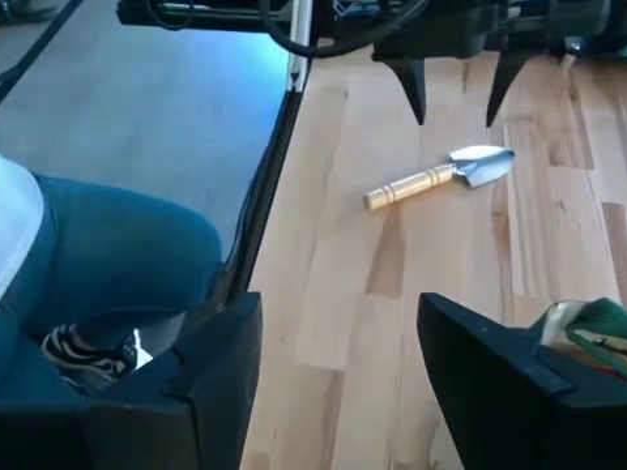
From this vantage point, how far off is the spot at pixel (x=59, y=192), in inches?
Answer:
The distance from the camera to the spot at pixel (x=59, y=192) is 22.8 in.
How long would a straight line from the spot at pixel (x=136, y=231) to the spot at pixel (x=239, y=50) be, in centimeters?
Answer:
Taking depth into account, the spot at pixel (x=136, y=231) and the spot at pixel (x=239, y=50) are 150.7 cm apart.
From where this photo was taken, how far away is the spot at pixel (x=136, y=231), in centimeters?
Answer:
From the lens, the spot at pixel (x=136, y=231) is about 59.5 cm away.
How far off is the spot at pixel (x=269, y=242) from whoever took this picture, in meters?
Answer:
The camera is separated from the spot at pixel (x=269, y=242) by 0.398 m.
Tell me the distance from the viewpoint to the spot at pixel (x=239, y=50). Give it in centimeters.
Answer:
The spot at pixel (x=239, y=50) appears at a camera distance of 186.0 cm.
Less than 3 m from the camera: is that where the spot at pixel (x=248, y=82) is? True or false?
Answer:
true
